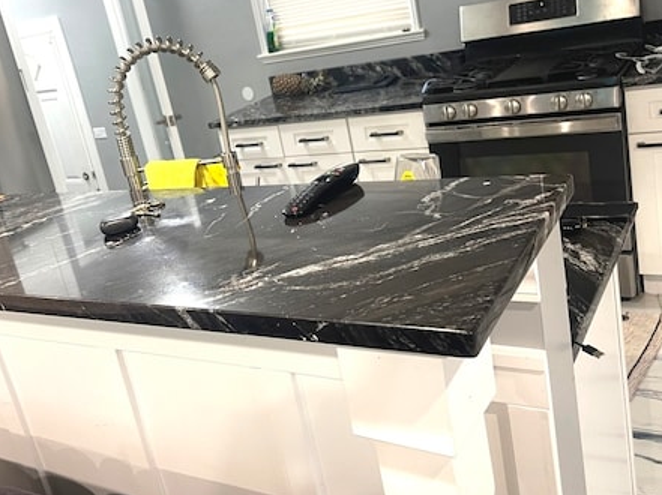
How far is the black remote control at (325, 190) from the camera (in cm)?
131.1
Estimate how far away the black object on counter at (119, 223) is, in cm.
136.1
